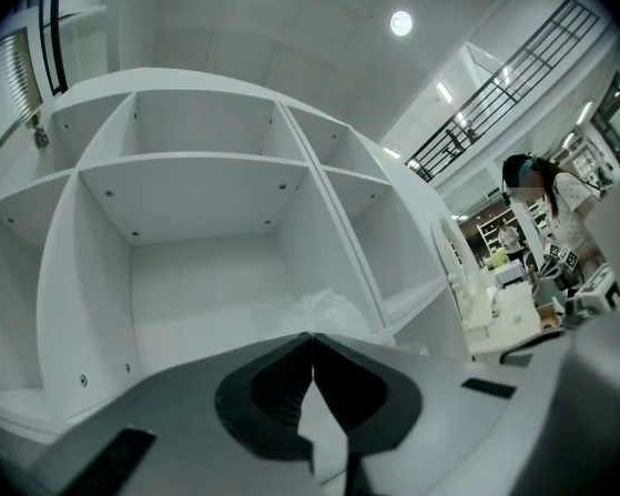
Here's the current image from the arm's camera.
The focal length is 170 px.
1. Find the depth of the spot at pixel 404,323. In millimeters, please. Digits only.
237
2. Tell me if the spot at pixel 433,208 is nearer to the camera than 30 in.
no
